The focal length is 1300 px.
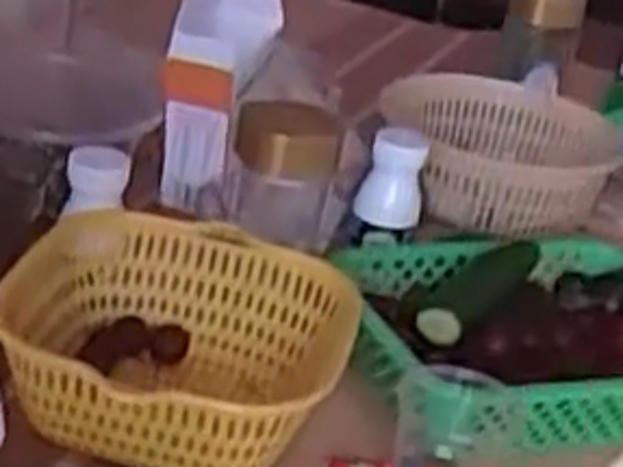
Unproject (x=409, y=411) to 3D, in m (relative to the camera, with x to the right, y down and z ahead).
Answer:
(0.056, 0.102, 0.750)

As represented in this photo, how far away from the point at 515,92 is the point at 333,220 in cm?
24.9

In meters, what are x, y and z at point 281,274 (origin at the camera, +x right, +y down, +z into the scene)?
(-0.019, 0.026, 0.816)

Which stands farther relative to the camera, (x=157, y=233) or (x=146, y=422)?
(x=157, y=233)

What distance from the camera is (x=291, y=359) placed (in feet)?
2.698

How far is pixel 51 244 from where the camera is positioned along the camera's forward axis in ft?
2.707

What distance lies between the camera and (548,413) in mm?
761

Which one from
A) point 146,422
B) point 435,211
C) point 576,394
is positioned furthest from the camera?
point 435,211

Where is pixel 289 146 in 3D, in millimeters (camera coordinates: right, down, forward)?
(-14, -56, 835)

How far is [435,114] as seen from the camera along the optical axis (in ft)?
3.887

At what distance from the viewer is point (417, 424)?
75.2 centimetres

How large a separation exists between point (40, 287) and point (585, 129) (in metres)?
0.558

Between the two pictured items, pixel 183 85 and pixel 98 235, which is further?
pixel 183 85

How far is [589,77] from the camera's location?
4.806 feet

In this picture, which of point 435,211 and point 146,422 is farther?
point 435,211

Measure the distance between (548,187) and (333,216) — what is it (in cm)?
17.2

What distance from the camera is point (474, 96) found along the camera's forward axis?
3.911 ft

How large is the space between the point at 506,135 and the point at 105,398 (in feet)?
2.044

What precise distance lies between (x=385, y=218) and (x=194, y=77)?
0.569 feet

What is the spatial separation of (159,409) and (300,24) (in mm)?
906

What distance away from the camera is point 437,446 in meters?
0.748

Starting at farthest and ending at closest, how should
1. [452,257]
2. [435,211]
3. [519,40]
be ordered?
[519,40] > [435,211] > [452,257]

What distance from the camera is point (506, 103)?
1.194 metres
